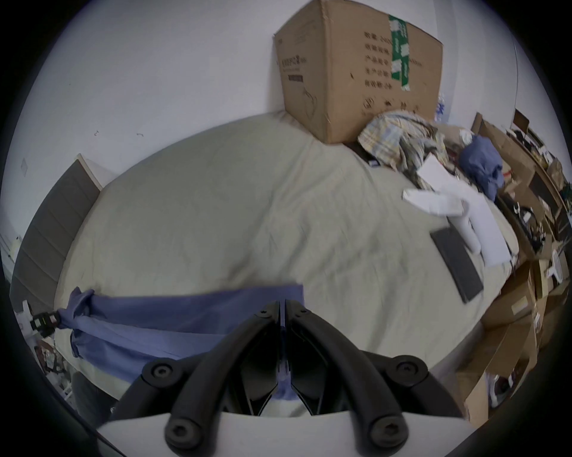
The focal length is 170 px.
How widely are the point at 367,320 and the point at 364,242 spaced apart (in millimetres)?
126

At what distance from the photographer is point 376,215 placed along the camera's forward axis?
0.294 m

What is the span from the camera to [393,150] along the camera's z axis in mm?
361

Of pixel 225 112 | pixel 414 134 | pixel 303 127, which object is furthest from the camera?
pixel 225 112

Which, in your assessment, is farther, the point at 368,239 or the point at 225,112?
the point at 225,112

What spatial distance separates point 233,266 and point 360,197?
0.280 m

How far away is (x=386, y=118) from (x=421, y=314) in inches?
19.09

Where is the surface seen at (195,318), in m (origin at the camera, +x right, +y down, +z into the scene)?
(-0.136, 0.134, 0.209)

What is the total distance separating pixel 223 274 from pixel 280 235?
0.116 meters

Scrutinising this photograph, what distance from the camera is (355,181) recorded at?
1.180 ft

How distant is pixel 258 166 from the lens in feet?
1.443

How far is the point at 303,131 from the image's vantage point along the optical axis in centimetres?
58.1

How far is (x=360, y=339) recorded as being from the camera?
0.577 feet

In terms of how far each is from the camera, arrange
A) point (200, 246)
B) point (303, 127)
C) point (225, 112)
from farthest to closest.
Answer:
point (225, 112), point (303, 127), point (200, 246)

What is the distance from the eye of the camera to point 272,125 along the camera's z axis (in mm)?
670

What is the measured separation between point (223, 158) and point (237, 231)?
1.121 feet

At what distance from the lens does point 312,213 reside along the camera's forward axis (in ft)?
1.025

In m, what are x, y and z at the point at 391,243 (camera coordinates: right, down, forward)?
(0.181, 0.025, 0.255)

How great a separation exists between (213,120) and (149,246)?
2.811 ft

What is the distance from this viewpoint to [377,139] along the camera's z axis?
0.381 metres

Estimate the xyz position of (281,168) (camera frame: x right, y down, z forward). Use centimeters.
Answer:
(-1.1, -15.7, 42.1)

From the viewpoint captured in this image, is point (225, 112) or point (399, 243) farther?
point (225, 112)

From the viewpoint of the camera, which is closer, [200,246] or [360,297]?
[360,297]
